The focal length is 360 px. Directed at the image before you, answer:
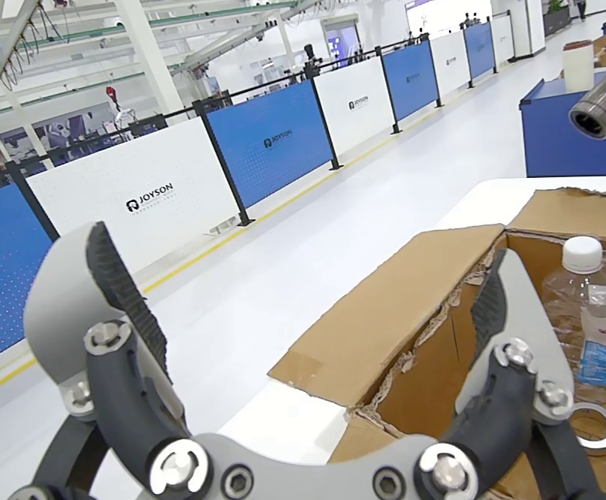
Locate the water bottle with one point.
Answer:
(587, 317)

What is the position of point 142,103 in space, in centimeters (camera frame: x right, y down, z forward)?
(-370.9, -336.4, 812.8)

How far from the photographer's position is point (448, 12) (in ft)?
27.055

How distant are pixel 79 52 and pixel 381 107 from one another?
6.487 meters

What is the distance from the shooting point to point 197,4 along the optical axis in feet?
23.285

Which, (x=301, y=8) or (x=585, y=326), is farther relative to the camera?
(x=301, y=8)

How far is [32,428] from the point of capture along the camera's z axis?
5.681 feet

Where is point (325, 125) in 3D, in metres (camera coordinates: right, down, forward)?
(0.237, -1.295, 3.700)

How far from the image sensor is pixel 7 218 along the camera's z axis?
2.275 m

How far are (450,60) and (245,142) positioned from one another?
4.294 meters

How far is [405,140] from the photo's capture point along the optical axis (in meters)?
4.342

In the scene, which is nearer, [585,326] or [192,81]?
[585,326]

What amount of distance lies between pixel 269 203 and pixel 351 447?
3556 millimetres

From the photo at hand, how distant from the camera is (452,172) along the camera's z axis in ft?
9.658

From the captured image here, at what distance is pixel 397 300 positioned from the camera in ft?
1.216

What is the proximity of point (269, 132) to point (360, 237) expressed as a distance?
1.535 metres

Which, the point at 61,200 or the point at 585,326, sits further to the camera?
the point at 61,200

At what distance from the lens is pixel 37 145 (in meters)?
7.290
